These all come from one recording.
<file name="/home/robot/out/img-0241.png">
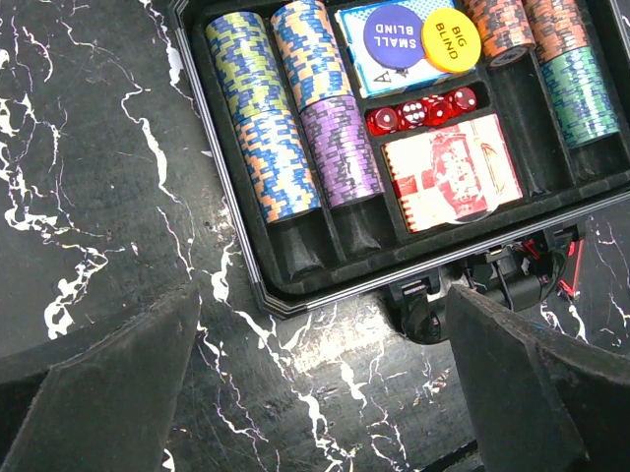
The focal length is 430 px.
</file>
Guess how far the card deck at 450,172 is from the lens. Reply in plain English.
The card deck at 450,172 sits about 29.5cm away.
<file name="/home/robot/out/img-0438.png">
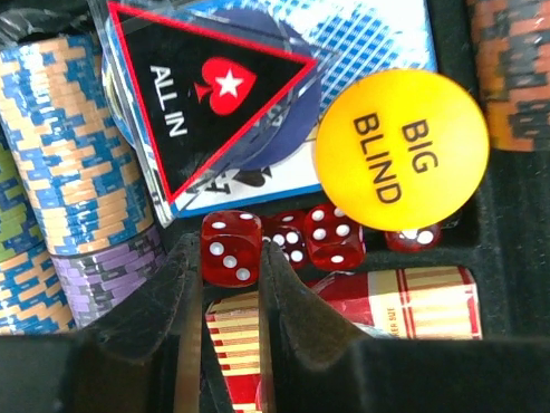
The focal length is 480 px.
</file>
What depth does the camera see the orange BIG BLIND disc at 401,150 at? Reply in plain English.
Estimated at 14.2cm.
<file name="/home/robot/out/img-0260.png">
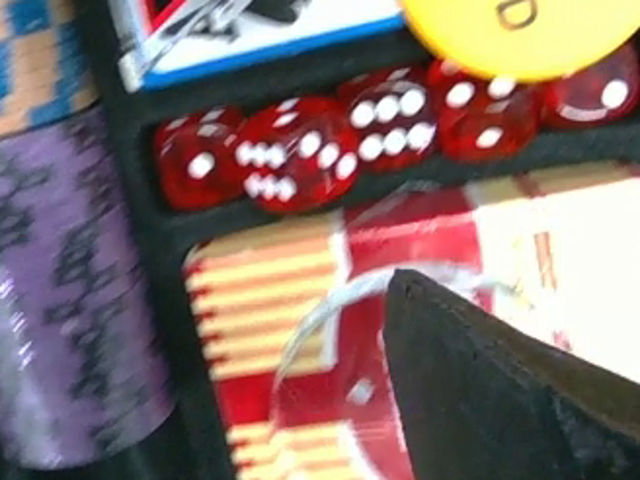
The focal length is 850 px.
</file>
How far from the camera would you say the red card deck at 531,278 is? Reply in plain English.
It's about 17.1cm away.
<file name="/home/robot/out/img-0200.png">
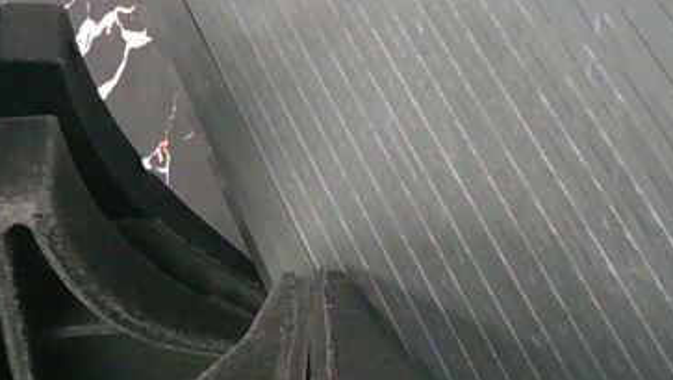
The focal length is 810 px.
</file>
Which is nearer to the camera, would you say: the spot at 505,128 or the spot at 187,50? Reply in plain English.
The spot at 505,128 is closer.
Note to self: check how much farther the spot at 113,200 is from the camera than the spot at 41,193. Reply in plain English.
The spot at 113,200 is farther by 3.9cm.
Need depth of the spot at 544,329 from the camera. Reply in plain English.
About 13.0cm from the camera.
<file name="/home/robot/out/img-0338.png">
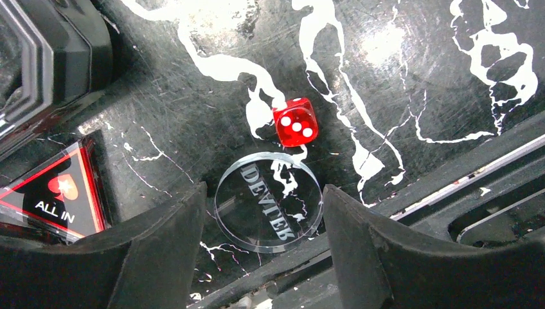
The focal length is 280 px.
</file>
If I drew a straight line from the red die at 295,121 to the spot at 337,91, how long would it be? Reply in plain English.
I'd say 2.9cm.
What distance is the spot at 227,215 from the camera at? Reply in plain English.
15.7cm or so.
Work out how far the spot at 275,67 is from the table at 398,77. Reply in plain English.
I get 5.8cm.
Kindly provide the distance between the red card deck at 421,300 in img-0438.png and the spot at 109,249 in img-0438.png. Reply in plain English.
Around 10.1cm, point to point.
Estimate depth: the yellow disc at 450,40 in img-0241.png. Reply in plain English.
The camera is 30.5cm from the yellow disc at 450,40 in img-0241.png.
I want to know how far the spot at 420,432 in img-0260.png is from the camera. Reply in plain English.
It's about 13.7cm away.
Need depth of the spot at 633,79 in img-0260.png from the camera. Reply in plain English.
Approximately 16.7cm.
